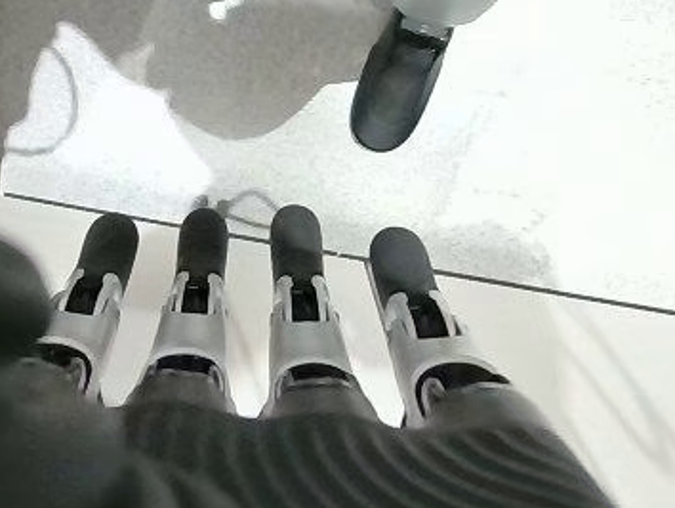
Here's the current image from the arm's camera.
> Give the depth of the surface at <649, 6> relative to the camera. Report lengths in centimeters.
54.5
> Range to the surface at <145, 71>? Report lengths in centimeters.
53.3
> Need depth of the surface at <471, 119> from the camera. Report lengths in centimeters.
55.9
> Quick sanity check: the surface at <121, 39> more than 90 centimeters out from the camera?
No
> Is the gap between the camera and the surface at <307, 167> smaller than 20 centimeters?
No
